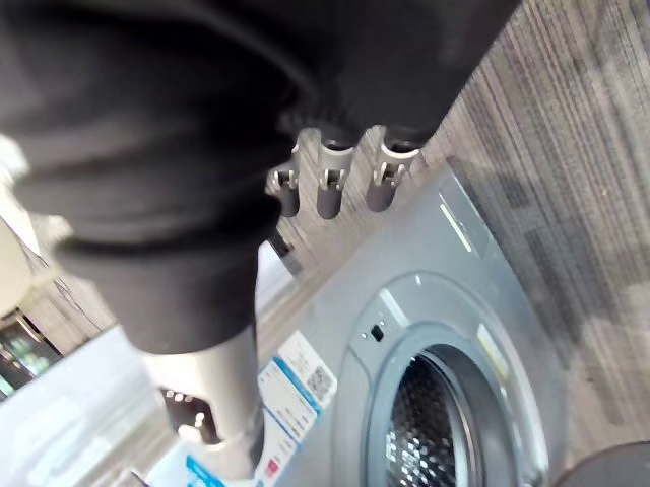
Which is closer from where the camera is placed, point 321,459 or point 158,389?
point 158,389

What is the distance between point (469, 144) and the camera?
1.879ft

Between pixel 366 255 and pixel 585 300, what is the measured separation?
0.516m

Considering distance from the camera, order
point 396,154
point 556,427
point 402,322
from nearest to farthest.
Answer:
point 396,154
point 402,322
point 556,427

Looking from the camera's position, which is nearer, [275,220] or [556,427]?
[275,220]

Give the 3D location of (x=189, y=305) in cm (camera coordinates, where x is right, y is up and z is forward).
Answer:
(-2.4, -1.0, 5.8)

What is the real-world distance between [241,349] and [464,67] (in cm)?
7.9

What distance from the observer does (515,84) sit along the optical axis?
49.4 cm

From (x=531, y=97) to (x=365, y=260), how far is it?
0.393 meters

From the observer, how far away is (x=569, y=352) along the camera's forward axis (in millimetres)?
678

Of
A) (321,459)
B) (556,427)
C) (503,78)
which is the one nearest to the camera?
(321,459)

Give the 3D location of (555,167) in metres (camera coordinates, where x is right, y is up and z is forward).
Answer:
(0.405, 0.148, 0.522)

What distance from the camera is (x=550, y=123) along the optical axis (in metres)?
0.494

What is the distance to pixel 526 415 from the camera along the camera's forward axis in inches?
20.62

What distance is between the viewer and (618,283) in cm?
55.8

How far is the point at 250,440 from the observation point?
0.274 feet

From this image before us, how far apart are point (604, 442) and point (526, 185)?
70.7 cm

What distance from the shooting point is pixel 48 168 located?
45 millimetres

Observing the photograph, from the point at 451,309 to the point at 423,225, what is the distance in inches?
5.66

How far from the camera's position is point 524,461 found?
484 millimetres

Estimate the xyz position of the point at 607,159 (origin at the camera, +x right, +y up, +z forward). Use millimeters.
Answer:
(459, 150, 480)

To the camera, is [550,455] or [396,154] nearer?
[396,154]

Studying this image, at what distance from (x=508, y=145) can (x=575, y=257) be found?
9.74 inches
